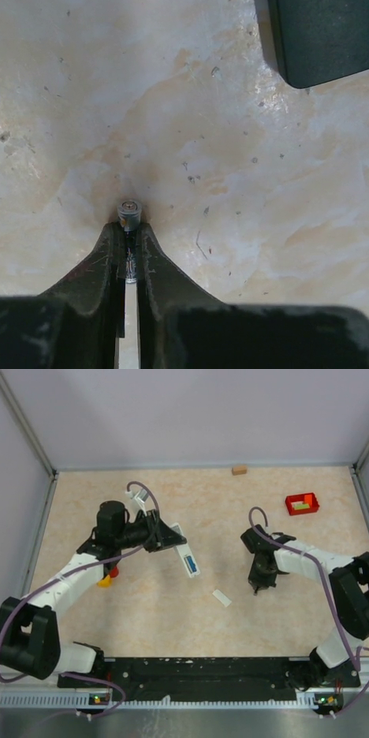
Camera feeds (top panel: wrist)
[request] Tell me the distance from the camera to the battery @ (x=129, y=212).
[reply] 139 millimeters
